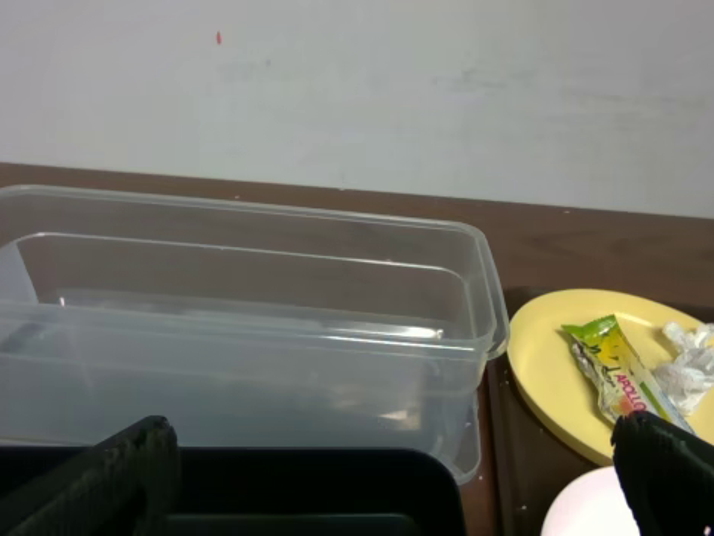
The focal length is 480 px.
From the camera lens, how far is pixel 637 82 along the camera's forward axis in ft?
1.683

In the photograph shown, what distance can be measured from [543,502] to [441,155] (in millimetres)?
418

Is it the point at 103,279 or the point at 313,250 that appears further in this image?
the point at 103,279

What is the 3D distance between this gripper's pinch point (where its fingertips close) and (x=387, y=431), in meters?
0.169

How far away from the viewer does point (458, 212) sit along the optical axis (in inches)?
22.45

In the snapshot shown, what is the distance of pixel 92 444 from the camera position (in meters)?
0.285

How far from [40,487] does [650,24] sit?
24.22 inches

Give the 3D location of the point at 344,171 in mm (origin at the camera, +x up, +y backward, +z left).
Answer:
(118, -600, 14)

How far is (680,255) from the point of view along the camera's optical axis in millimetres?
503

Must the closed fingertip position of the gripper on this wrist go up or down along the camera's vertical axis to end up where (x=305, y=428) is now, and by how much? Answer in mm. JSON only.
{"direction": "down", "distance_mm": 51}

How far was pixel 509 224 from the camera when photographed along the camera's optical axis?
1.801ft

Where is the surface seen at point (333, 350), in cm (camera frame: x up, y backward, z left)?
(-3.7, -21.7, 1.0)

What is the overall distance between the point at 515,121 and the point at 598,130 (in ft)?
0.326

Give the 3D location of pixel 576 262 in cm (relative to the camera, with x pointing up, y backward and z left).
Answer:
(0.5, -48.1, -22.6)

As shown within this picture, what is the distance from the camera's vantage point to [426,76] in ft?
1.749

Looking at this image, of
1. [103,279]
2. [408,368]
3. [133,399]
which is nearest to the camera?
[408,368]

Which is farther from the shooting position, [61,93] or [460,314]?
[61,93]

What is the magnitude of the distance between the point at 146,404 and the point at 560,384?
25.9 centimetres

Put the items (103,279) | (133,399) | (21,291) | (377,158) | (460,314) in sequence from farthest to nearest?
(377,158)
(103,279)
(21,291)
(460,314)
(133,399)

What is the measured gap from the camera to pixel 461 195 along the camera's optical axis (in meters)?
0.602

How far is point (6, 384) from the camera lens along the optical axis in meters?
0.262

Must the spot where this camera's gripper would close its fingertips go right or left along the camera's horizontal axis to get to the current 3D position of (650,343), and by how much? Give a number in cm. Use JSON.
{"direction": "right", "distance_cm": 22.6}

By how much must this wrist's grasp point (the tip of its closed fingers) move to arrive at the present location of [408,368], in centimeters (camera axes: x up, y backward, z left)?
(-1.2, -12.6, -1.8)

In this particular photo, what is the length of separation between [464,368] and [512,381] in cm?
13.1

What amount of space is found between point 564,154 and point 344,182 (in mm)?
270

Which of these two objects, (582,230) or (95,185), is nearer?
(582,230)

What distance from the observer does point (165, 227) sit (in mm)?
352
